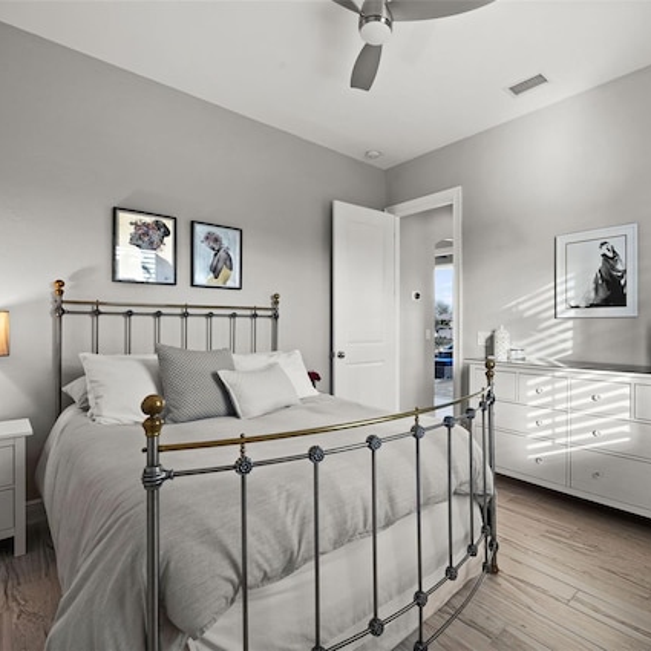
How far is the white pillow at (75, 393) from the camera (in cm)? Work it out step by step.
Edges: (83, 375), (83, 410)
True span ≈ 20.3 cm
Span in the image = 410 - 375 = 35 px
Focal length ≈ 430 px
Depth = focal length · true span / span in the image = 430 · 20.3 / 35 = 249.4 cm
